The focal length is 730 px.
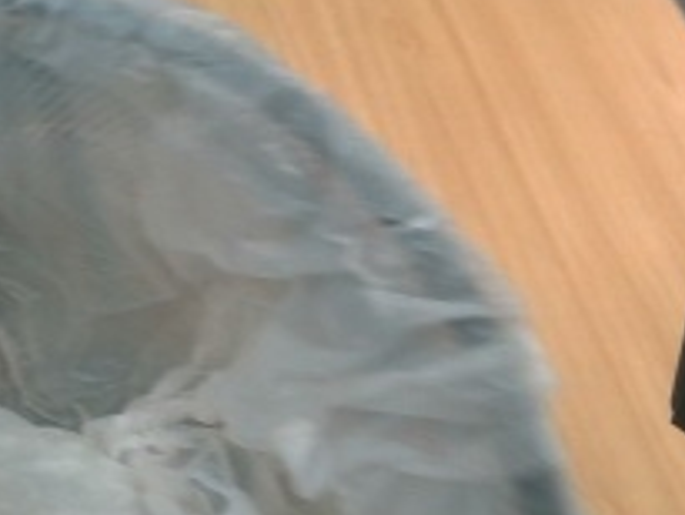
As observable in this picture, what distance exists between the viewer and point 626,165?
1.573ft

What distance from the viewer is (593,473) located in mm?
406

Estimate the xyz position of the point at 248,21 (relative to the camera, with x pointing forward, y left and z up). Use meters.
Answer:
(0.472, 0.063, 0.156)

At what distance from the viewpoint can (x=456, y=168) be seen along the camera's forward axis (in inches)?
17.99

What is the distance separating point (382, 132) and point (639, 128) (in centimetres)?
16.9

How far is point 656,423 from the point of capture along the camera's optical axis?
422 mm

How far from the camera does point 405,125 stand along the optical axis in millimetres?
462

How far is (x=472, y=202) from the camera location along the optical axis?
1.479ft

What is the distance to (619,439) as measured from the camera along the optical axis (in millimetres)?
415

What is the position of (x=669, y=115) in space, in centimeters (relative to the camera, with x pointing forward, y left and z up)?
(49.8, -21.1, 9.3)

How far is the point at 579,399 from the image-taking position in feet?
1.374

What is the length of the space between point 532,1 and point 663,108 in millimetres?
112

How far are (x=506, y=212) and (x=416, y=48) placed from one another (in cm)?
12.6

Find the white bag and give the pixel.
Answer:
(98,329)
